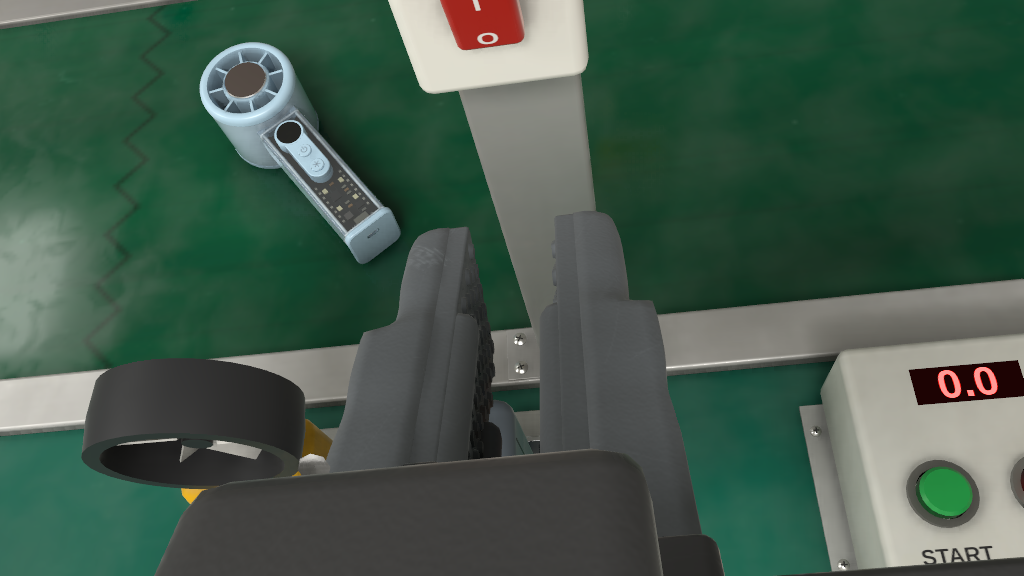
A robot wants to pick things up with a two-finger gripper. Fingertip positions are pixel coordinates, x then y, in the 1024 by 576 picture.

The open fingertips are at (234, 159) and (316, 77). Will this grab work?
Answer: Yes

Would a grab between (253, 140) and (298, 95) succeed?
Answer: No

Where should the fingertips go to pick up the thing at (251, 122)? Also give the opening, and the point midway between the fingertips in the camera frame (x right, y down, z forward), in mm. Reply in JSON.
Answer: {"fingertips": [[273, 184], [336, 130]], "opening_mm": 55, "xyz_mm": [-135, -85, 559]}

